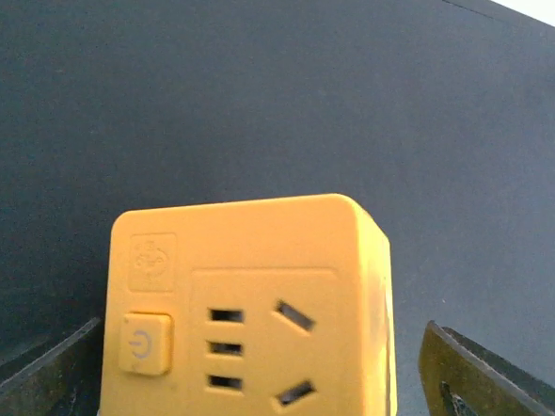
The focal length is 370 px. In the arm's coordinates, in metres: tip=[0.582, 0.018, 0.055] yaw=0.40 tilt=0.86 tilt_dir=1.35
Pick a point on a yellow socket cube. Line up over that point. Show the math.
Yellow socket cube: pixel (244, 272)
Going straight down, the gripper lands at: (264, 345)
Offset right in the picture ~ -0.019 m
Offset up in the picture ~ 0.017 m
Picture right, in the arm's axes = (cos(yaw), sin(yaw)) = (cos(0.40), sin(0.40)) = (0.921, 0.389)
Picture up, in the arm's axes = (-sin(yaw), cos(yaw)) = (-0.389, 0.921)
Move = offset right * picture right + offset up * picture up = -0.019 * (0.921, 0.389) + 0.017 * (-0.389, 0.921) = (-0.024, 0.008) m
Target = tip + move = (0.582, 0.018) + (-0.024, 0.008) = (0.558, 0.026) m
Distance to move = sqrt((-0.024)**2 + 0.008**2) = 0.025 m
Lined up before moving (within 0.02 m)? 0.025 >= 0.02, so no
